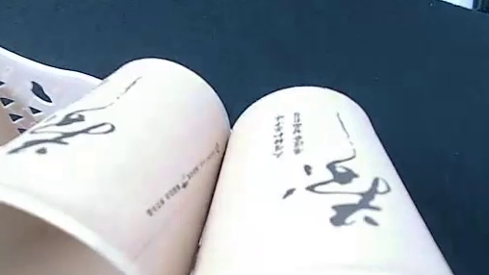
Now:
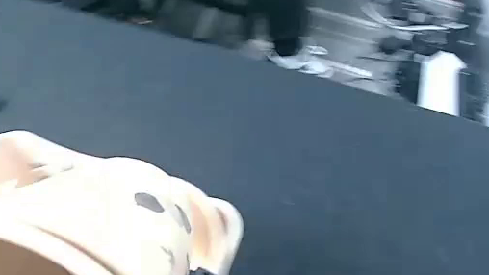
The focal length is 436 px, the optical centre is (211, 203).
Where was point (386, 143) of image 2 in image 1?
[394, 54]
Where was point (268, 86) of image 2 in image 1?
out of view
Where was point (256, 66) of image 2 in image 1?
out of view
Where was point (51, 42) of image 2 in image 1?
out of view
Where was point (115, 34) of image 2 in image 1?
out of view
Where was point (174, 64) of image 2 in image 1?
out of view
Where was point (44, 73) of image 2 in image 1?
out of view
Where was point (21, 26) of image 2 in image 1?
out of view
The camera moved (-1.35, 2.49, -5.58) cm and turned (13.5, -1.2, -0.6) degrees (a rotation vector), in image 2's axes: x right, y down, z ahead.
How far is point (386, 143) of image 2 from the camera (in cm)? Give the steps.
In image 1: (394, 54)
Lens distortion: small
Without the rotation = (394, 54) rotated by (-13.5, 1.2, 0.6) degrees = (396, 163)
Disparity in y = 163 − 143 = 20 px
Pixels from centre = 163 − 203 = -40 px
Depth = (focal length × move down − pixels from centre × move ahead) / disparity = (436 × 2.49 − (-40) × (-5.58)) / 20 = (1085.64 − 223.2) / 20 = 862.44 / 20 = 43.1 cm
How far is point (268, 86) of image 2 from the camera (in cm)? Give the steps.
In image 1: out of view, so can't triangulate
Depth ≈ 45.4 cm
